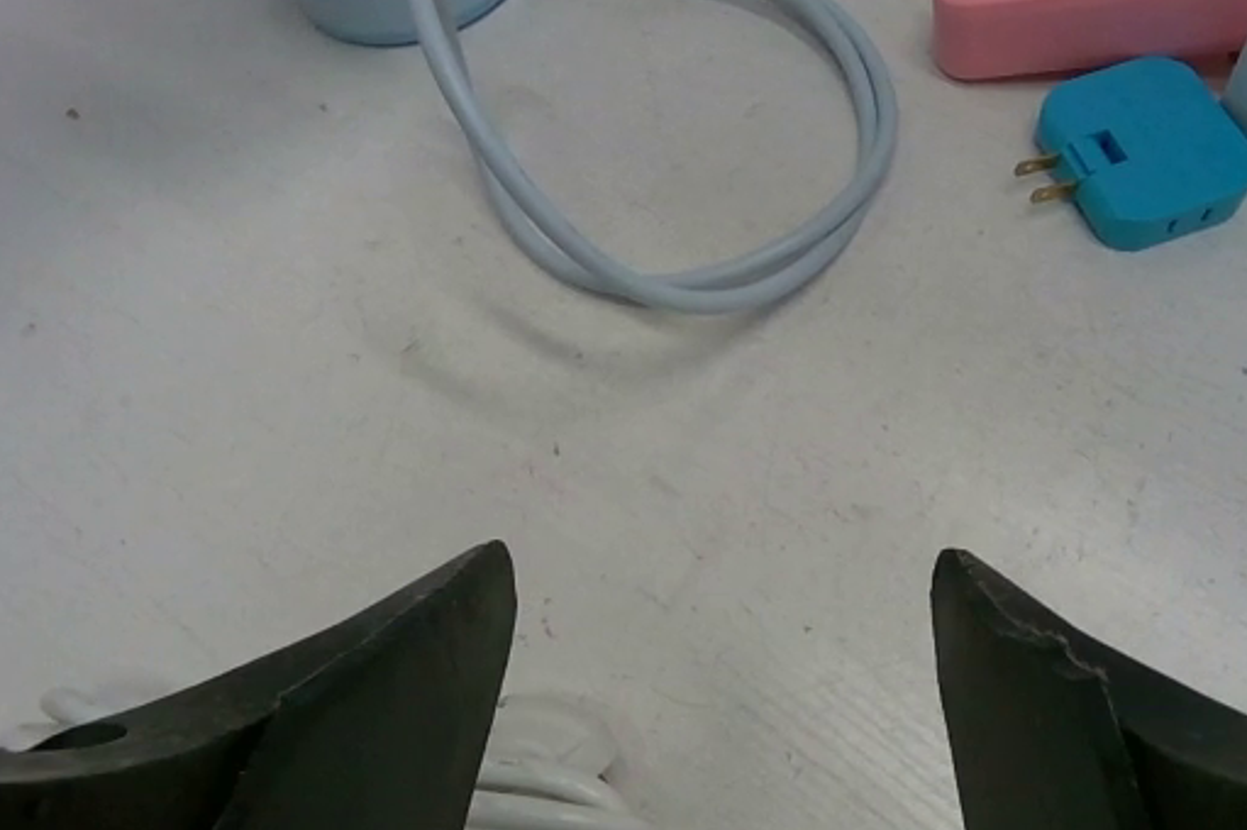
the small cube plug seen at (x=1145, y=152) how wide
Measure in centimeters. 7 cm.
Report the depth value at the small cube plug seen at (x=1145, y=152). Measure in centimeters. 31 cm.
